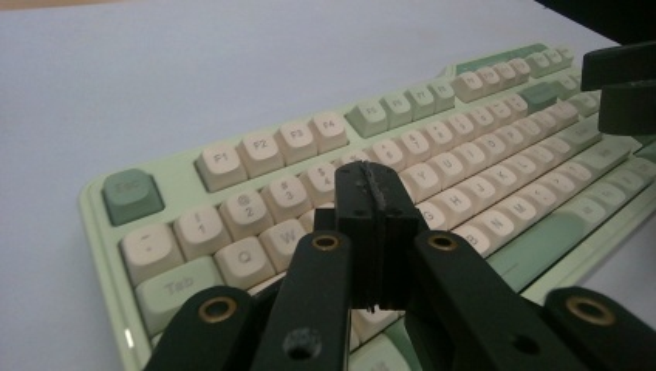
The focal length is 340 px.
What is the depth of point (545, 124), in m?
0.214
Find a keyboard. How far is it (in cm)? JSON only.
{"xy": [525, 181], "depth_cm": 18.3}
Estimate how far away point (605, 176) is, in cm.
19.8
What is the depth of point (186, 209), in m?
0.138
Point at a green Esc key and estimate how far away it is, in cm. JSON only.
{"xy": [130, 195], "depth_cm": 12.8}
